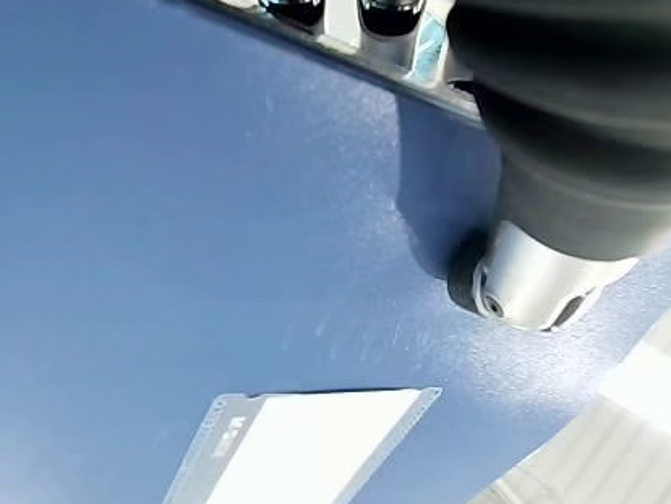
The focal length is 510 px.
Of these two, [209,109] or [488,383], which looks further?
[488,383]

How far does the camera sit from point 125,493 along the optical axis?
0.132 metres

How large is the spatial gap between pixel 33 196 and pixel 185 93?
2.7 centimetres

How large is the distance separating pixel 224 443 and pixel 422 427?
6.4 cm

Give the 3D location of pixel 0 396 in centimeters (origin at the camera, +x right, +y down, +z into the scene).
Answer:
(-6.4, 2.7, 9.7)

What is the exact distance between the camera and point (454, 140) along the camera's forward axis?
95 millimetres

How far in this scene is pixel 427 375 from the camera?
0.469 ft

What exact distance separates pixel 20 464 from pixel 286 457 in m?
0.066

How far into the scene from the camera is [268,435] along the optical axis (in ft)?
0.447

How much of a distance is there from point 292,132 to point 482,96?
3.1 centimetres

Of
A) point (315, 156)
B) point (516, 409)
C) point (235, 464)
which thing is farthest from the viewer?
point (516, 409)

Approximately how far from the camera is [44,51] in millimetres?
65

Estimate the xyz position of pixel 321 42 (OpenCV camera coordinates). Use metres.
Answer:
(-0.002, -0.033, 0.080)

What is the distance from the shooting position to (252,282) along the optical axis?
10.0 centimetres

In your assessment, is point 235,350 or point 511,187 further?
point 235,350

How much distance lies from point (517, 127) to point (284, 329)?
0.067 meters

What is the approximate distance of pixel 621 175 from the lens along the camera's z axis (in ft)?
0.195

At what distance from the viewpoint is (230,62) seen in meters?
0.074

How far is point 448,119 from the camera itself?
92 mm

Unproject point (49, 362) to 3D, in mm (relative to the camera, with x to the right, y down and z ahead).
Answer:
(-54, 21, 96)

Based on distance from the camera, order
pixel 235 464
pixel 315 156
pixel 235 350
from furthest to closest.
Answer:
pixel 235 464
pixel 235 350
pixel 315 156

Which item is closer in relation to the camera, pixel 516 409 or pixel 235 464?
pixel 235 464
